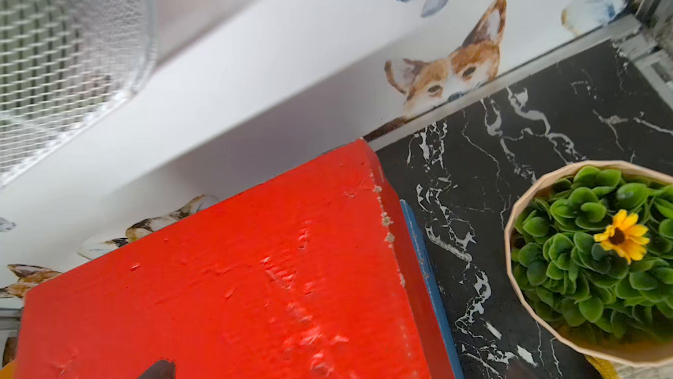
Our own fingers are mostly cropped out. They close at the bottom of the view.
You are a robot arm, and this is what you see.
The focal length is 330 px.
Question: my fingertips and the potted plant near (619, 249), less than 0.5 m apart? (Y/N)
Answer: Y.

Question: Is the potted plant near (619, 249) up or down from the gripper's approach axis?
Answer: Down.

